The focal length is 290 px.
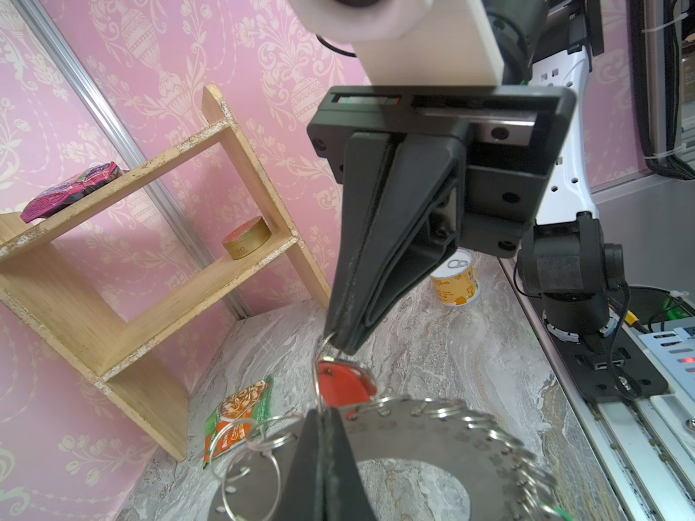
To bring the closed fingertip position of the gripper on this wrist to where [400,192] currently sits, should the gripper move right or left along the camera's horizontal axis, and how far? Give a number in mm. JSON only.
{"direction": "right", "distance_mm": 27}

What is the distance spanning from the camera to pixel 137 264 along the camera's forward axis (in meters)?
0.664

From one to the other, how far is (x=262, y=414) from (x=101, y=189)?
1.357 feet

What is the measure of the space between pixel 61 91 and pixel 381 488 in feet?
3.089

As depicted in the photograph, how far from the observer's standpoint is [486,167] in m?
0.123

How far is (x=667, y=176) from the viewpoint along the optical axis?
1.790ft

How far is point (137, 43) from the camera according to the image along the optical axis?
1.941 feet

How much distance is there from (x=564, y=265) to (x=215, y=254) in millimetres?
805

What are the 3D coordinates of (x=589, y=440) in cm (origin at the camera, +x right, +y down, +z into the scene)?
(23.9, 16.8, 31.5)

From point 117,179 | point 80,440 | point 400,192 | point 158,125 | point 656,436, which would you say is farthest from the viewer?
point 158,125

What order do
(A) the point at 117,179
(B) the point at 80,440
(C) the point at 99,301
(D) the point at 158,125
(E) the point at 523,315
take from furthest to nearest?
1. (D) the point at 158,125
2. (C) the point at 99,301
3. (B) the point at 80,440
4. (E) the point at 523,315
5. (A) the point at 117,179

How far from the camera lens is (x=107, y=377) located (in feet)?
1.414

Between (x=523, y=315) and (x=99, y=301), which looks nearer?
(x=523, y=315)

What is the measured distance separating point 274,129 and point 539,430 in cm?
65.8

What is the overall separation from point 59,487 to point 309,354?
0.457 m

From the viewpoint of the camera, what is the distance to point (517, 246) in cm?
13.9

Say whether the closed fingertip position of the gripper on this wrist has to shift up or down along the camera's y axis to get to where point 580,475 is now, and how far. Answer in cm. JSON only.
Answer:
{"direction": "down", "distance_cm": 13.7}

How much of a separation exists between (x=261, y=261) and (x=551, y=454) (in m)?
0.449

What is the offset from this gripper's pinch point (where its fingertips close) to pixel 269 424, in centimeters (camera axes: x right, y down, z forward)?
(-12.4, 20.7, 38.9)

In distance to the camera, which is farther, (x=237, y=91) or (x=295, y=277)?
(x=295, y=277)

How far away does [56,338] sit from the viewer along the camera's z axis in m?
0.392

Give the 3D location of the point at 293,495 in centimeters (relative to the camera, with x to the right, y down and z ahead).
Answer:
(-1.2, 4.7, 6.2)

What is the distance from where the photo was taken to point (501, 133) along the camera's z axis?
0.363 ft

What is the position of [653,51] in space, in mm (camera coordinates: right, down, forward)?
(467, -300, 483)

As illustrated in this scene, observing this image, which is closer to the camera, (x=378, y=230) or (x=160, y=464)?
(x=378, y=230)

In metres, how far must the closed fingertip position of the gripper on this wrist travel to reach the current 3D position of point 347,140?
0.106

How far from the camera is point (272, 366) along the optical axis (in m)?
0.621
